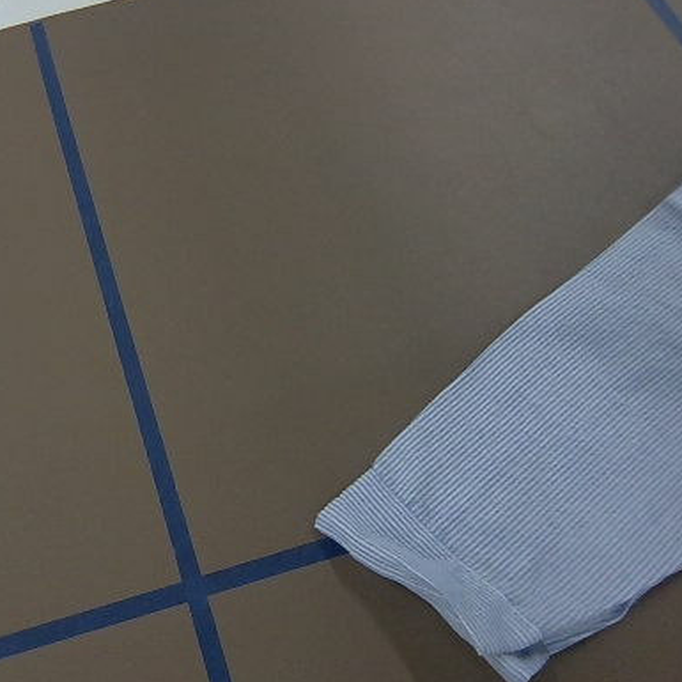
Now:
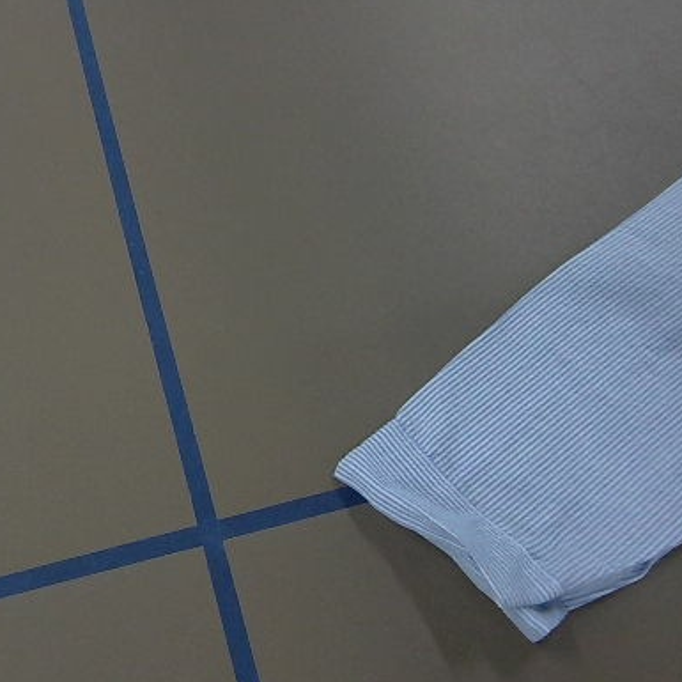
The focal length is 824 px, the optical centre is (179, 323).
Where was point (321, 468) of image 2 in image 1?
[302, 520]
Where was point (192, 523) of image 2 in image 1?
[176, 580]
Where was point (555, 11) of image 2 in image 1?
[512, 63]
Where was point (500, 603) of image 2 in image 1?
[480, 650]
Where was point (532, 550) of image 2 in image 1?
[510, 595]
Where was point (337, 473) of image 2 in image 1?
[317, 525]
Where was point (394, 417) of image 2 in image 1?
[371, 466]
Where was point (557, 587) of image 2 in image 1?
[536, 632]
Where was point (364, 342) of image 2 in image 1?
[339, 393]
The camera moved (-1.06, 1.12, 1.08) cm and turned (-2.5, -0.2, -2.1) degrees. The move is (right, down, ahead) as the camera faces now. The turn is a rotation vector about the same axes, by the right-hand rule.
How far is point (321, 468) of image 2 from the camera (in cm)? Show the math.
Same point in image 1: (302, 520)
Lens distortion: small
With the camera's turn undone = (302, 520) rotated by (2.5, 0.2, 2.1) degrees = (297, 487)
Shift in x = 297 - 321 = -24 px
Pixels from centre = 297 - 179 = 118 px
Depth = (focal length * move right - pixels from centre * move ahead) / shift = (824 * (-1.06) - 118 * 1.08) / (-24) = (-873.44 - 127.44) / (-24) = -1000.88 / (-24) = 41.7 cm
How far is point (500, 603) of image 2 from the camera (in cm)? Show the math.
Same point in image 1: (480, 650)
Lens distortion: small
With the camera's turn undone = (480, 650) rotated by (2.5, 0.2, 2.1) degrees = (467, 620)
Shift in x = 467 - 500 = -33 px
Pixels from centre = 467 - 179 = 288 px
Depth = (focal length * move right - pixels from centre * move ahead) / shift = (824 * (-1.06) - 288 * 1.08) / (-33) = (-873.44 - 311.04) / (-33) = -1184.48 / (-33) = 35.9 cm
